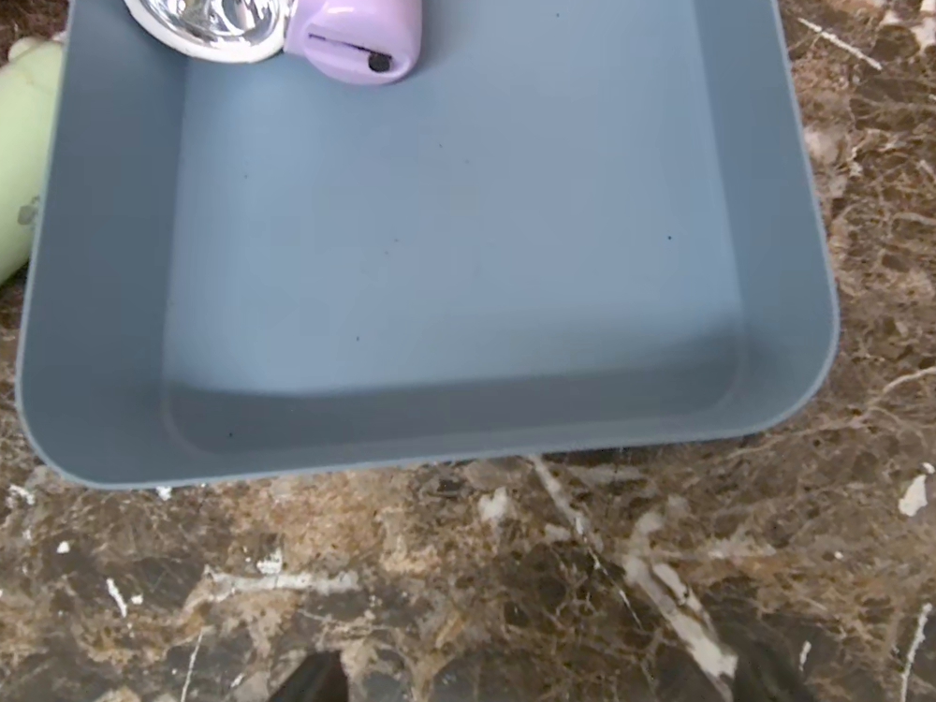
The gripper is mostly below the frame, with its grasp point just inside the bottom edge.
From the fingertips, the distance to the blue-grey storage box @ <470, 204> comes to 13.1 centimeters.
